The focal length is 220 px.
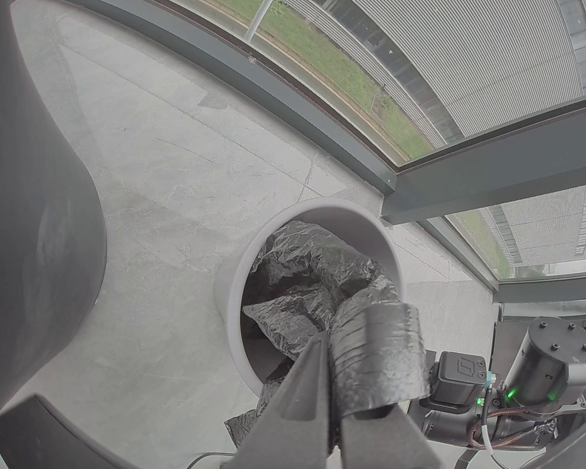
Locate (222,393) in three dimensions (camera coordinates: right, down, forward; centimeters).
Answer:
(-14.0, 29.4, 34.7)

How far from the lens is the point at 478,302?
3.209 feet

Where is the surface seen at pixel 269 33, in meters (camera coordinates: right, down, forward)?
(-0.069, -0.428, 0.356)

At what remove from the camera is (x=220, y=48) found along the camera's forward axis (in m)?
0.362

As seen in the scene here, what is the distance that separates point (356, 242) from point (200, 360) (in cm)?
33.3

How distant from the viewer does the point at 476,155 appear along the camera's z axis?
0.371 meters

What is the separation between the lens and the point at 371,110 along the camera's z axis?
0.462 metres

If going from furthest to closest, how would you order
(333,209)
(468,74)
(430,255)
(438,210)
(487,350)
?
1. (487,350)
2. (430,255)
3. (438,210)
4. (468,74)
5. (333,209)

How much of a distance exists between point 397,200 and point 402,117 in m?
0.228

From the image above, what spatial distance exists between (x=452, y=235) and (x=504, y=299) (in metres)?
1.029

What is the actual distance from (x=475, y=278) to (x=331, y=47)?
1.346m

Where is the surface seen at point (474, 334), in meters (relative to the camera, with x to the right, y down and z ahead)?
(1.035, 0.617, 0.921)

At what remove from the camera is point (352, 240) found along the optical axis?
0.272 meters

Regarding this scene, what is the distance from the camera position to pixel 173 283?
1.123 feet

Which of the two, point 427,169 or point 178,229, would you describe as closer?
point 178,229

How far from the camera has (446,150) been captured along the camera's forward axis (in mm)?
448

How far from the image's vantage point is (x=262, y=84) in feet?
1.323

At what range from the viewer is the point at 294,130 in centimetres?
48.1

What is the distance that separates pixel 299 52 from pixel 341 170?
0.999 feet

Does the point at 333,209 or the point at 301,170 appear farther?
the point at 301,170

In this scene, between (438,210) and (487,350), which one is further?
(487,350)

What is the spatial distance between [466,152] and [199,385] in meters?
0.758

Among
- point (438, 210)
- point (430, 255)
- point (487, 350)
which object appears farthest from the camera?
point (487, 350)
